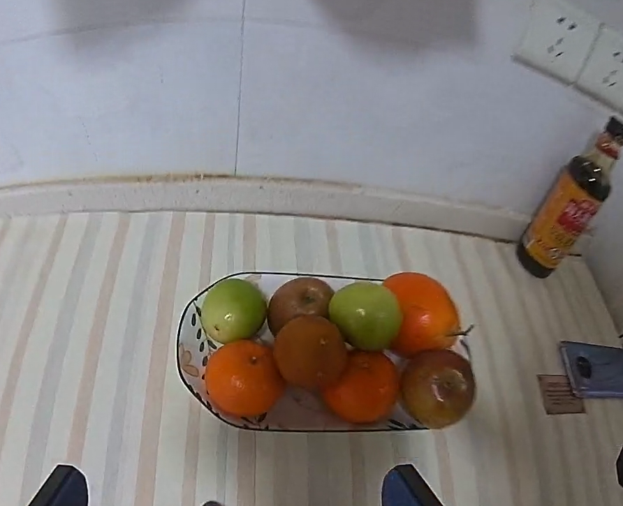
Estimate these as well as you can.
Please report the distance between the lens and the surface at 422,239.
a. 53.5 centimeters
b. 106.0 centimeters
a.

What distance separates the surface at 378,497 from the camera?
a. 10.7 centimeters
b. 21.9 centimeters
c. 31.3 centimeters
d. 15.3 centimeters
c.

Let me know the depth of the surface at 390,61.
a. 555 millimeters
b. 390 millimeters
b.

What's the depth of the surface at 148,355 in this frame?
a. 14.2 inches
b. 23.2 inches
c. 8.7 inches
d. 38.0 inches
a.

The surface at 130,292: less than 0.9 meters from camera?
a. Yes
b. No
a.

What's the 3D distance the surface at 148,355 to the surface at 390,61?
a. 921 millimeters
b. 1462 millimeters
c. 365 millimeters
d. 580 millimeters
c.

